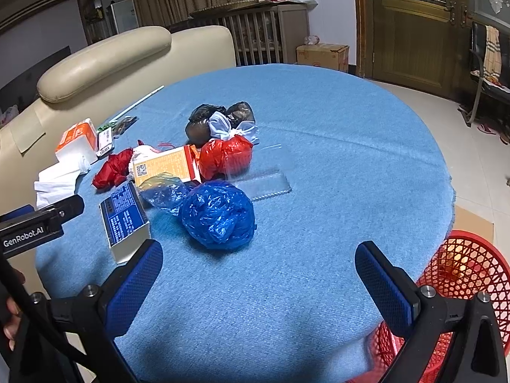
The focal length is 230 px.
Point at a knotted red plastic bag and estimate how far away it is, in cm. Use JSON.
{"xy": [229, 156], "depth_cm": 29.1}
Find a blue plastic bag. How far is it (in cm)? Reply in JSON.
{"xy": [216, 212], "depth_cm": 20.1}
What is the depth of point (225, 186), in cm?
22.1
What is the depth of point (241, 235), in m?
0.215
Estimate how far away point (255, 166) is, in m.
0.329
